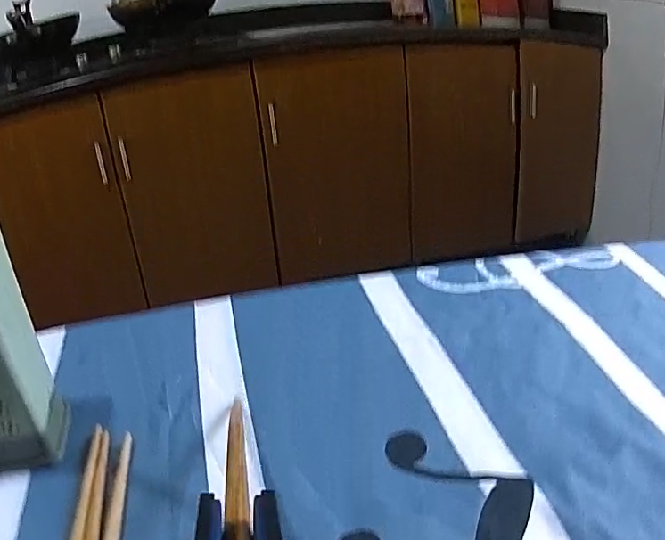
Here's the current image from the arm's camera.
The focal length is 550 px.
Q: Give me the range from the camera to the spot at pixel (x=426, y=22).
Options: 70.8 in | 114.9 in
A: 70.8 in
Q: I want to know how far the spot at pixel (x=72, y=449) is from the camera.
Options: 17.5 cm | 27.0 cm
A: 27.0 cm
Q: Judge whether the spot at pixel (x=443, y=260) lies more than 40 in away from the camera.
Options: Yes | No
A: Yes
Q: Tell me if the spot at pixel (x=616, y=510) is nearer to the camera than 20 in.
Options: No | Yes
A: Yes
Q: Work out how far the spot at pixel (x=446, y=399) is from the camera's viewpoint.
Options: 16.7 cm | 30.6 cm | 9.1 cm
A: 30.6 cm
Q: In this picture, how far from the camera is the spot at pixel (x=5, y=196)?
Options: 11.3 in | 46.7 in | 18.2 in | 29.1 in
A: 46.7 in
